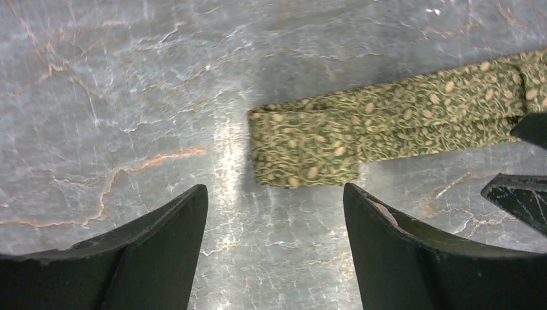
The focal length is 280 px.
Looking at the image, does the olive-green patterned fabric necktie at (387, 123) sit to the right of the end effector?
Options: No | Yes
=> Yes
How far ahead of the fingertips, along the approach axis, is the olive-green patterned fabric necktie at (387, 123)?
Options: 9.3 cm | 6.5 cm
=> 6.5 cm
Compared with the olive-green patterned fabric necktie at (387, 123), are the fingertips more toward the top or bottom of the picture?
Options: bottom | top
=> bottom
